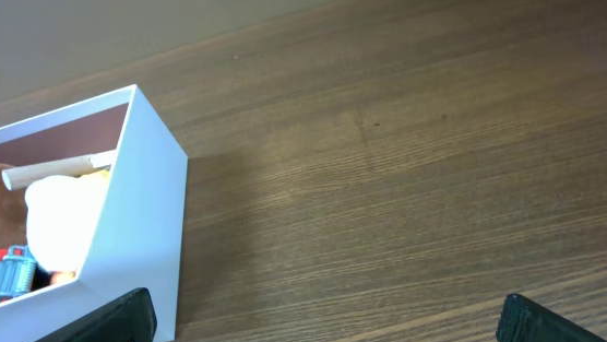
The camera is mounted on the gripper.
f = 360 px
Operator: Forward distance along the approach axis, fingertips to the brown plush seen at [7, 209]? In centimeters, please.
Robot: approx. 15.8 centimeters
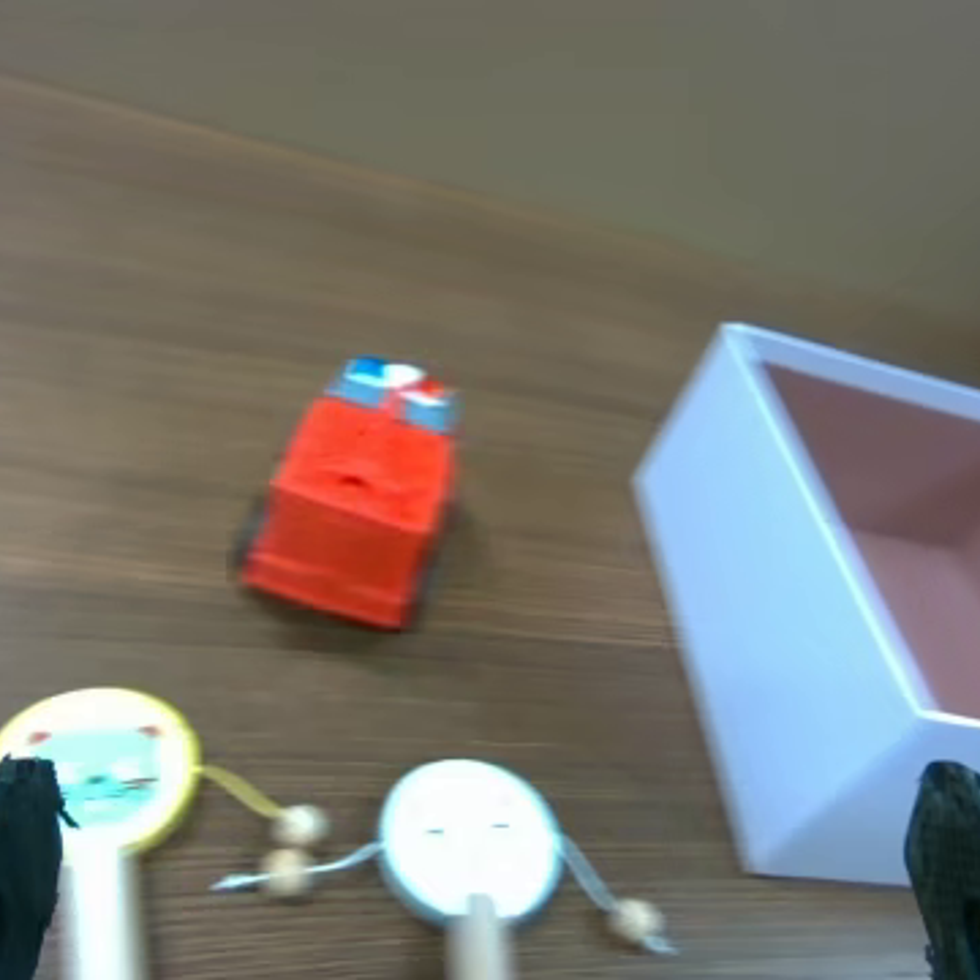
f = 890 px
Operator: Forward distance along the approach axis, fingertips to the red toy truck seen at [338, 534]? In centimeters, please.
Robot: approx. 15.4 centimeters
